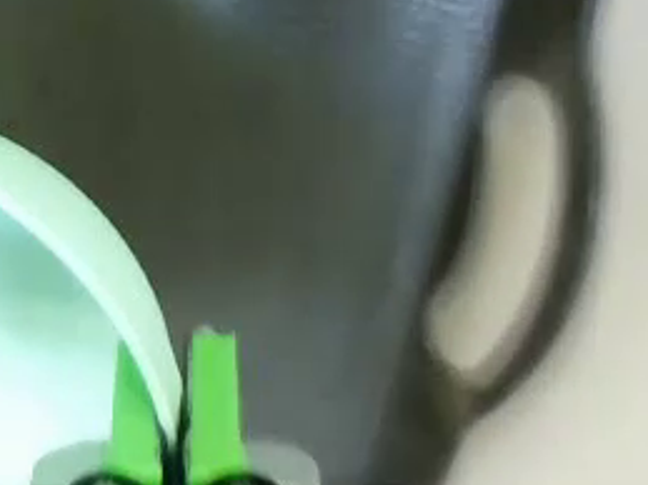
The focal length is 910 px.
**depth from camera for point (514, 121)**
24 cm, roughly.

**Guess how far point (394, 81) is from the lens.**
23 cm from the camera.

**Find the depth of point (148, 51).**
Depth: 22 cm.

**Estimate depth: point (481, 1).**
22 cm from the camera.

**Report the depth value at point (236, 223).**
Somewhere near 25 cm.

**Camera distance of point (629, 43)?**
Close to 23 cm.

